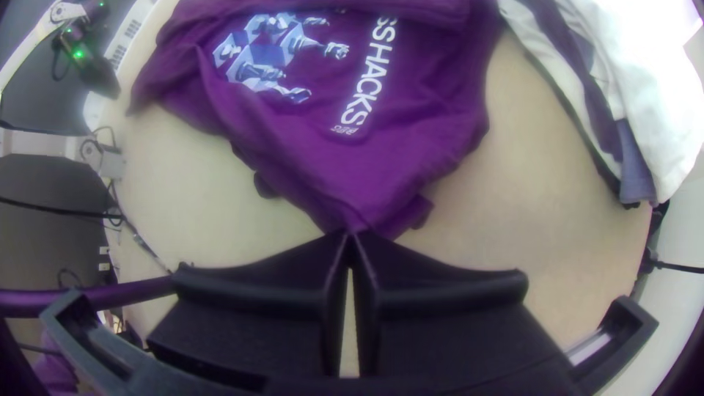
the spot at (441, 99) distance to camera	239 mm
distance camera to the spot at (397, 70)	256 mm
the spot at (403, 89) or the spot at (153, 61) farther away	The spot at (153, 61)
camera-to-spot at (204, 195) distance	300 mm
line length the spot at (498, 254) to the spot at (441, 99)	168 mm
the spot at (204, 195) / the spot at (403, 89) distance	286 mm
